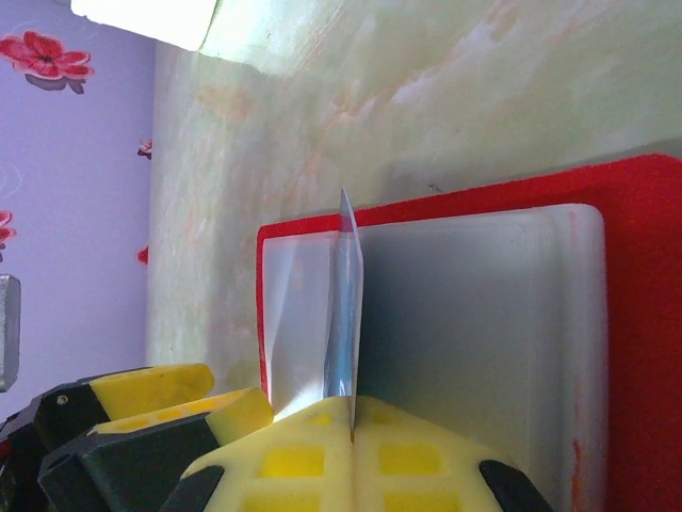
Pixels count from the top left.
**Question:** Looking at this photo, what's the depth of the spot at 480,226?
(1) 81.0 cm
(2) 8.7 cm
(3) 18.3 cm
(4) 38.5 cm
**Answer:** 2

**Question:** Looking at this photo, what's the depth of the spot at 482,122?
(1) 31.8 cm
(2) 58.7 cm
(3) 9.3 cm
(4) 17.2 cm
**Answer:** 3

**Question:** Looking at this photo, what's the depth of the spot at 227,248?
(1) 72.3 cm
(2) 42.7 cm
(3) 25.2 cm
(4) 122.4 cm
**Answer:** 3

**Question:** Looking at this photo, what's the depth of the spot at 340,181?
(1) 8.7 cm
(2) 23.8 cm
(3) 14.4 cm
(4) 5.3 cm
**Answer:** 3

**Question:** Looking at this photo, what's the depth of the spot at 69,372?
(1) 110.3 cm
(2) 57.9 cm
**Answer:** 2

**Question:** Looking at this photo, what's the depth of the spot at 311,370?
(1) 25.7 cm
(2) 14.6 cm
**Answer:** 2

